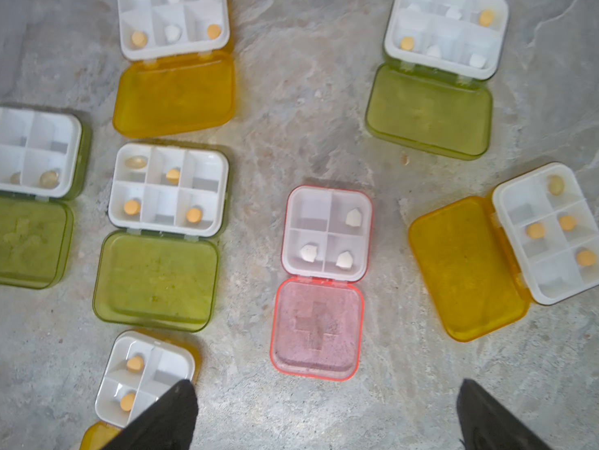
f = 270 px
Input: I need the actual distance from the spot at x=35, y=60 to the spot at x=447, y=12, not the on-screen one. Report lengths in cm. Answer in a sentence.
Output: The Euclidean distance from the spot at x=35, y=60 to the spot at x=447, y=12 measures 38.0 centimetres.
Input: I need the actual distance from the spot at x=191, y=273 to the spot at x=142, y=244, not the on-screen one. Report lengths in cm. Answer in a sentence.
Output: The Euclidean distance from the spot at x=191, y=273 to the spot at x=142, y=244 measures 5.0 centimetres.
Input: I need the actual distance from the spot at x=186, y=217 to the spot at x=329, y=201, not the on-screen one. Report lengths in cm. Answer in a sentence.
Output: The Euclidean distance from the spot at x=186, y=217 to the spot at x=329, y=201 measures 12.4 centimetres.
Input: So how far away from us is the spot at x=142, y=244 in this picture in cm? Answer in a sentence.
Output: The camera is separated from the spot at x=142, y=244 by 25.0 centimetres.
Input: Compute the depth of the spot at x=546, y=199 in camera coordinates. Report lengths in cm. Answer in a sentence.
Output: The distance from the camera to the spot at x=546, y=199 comes out to 20.8 centimetres.
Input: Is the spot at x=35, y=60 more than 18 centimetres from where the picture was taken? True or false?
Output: true
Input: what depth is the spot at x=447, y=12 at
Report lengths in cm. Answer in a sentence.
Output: Relative to the camera, the spot at x=447, y=12 sits at a depth of 23.6 centimetres.
